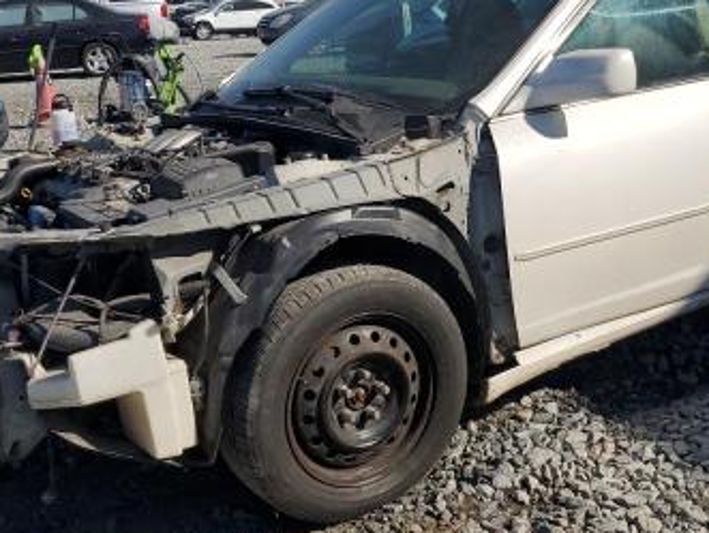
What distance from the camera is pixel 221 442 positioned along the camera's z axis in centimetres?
300

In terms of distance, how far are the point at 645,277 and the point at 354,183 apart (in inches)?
46.2

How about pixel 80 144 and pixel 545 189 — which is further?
pixel 80 144

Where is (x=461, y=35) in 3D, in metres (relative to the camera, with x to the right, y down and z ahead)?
(0.39, -0.83, 3.71)

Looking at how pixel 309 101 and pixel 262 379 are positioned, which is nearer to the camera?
pixel 262 379

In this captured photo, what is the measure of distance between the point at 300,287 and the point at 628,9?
5.35 ft

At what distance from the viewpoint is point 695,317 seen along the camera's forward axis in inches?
177

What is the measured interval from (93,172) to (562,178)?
155cm

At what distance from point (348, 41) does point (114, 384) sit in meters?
1.85

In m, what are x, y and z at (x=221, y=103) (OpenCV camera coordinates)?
(-0.50, -0.62, 4.02)

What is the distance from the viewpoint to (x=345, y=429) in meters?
3.13

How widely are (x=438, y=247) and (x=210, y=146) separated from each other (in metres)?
0.88

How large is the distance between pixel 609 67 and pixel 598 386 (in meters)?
1.33

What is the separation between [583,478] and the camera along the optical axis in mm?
3319

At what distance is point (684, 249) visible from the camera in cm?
363

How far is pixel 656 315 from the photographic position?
3.66m

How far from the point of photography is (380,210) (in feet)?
10.2

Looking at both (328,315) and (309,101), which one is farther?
(309,101)

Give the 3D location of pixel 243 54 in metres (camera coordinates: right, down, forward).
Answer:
(-2.73, -5.23, 25.88)

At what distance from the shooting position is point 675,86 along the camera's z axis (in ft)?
11.8

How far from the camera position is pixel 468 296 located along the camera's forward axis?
3255mm
